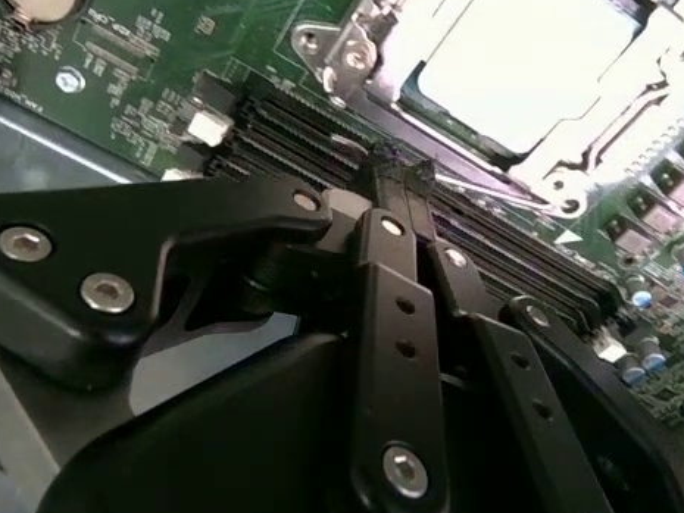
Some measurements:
| the motherboard at column 169, row 40 to the spot at pixel column 367, row 297 dist | 104 millimetres |
| measured depth of the spot at pixel column 367, row 297 | 91 millimetres |
| sensor-to-motherboard at column 169, row 40 distance | 155 millimetres |
| distance from camera to the spot at pixel column 452, row 371 | 100 millimetres |
